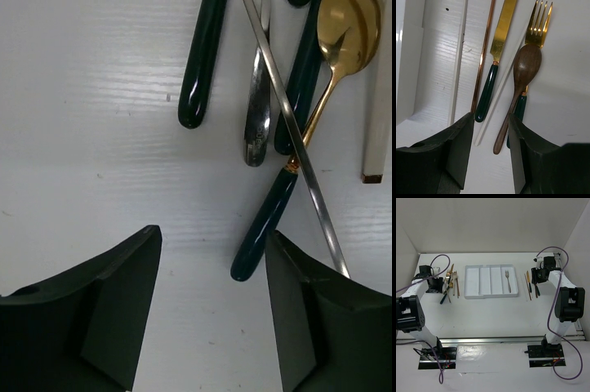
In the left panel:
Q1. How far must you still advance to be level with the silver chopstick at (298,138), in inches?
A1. Counting only the direction the gripper points, the silver chopstick at (298,138) is ahead of the jaw tips by 2.1 inches.

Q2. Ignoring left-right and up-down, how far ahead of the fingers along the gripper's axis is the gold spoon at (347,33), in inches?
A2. The remaining forward travel before the fingers are even with the gold spoon at (347,33) is 3.2 inches.

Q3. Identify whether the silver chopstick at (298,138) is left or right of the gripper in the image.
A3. Measured against the claw, the silver chopstick at (298,138) lies right.

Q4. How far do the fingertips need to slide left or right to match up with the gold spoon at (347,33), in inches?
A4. The left/right displacement of the gold spoon at (347,33) relative to the tool tip is 2.6 inches right.

